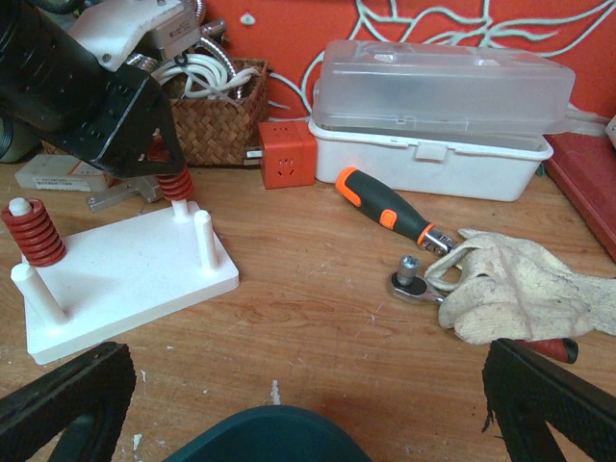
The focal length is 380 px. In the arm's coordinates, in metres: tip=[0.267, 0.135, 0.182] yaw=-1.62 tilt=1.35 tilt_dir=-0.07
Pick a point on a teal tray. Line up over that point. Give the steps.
Teal tray: at (269, 438)
Where the gripper would land: below the picture
Offset right in the picture ≈ -0.014 m
Offset up in the picture ≈ 0.026 m
Picture right, in the arm's axes = (cos(yaw), sin(yaw)) = (cos(-1.62), sin(-1.62)) = (-0.049, -0.999)
Picture up, in the arm's axes = (-sin(yaw), cos(yaw)) = (0.999, -0.049)
Move = offset right × picture right + offset up × picture up = -0.014 × (-0.049, -0.999) + 0.026 × (0.999, -0.049) = (0.027, 0.013) m
New position = tip + move = (0.267, 0.135) + (0.027, 0.013) = (0.294, 0.148) m
Distance to move = √(0.027² + 0.013²) = 0.030 m
Lined up before the move (within 0.02 m)? 0.030 ≥ 0.02, so no
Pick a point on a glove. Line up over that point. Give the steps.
Glove: at (526, 289)
Where the gripper would land: below the picture
Offset right in the picture ≈ 0.199 m
Offset up in the picture ≈ 0.168 m
Picture right, in the arm's axes = (cos(yaw), sin(yaw)) = (cos(-1.62), sin(-1.62)) = (-0.049, -0.999)
Picture up, in the arm's axes = (-sin(yaw), cos(yaw)) = (0.999, -0.049)
Move = offset right × picture right + offset up × picture up = 0.199 × (-0.049, -0.999) + 0.168 × (0.999, -0.049) = (0.158, -0.207) m
New position = tip + move = (0.267, 0.135) + (0.158, -0.207) = (0.425, -0.072) m
Distance to move = √(0.158² + (-0.207)²) = 0.260 m
Lined up before the move (within 0.02 m)? 0.260 ≥ 0.02, so no
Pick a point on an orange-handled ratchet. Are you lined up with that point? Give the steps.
Orange-handled ratchet: at (385, 207)
Where the gripper would land: below the picture
Offset right in the picture ≈ 0.084 m
Offset up in the picture ≈ 0.258 m
Picture right, in the arm's axes = (cos(yaw), sin(yaw)) = (cos(-1.62), sin(-1.62)) = (-0.049, -0.999)
Picture up, in the arm's axes = (-sin(yaw), cos(yaw)) = (0.999, -0.049)
Move = offset right × picture right + offset up × picture up = 0.084 × (-0.049, -0.999) + 0.258 × (0.999, -0.049) = (0.254, -0.097) m
New position = tip + move = (0.267, 0.135) + (0.254, -0.097) = (0.521, 0.038) m
Distance to move = √(0.254² + (-0.097)²) = 0.272 m
Lined up (within 0.02 m)? 0.272 ≥ 0.02, so no
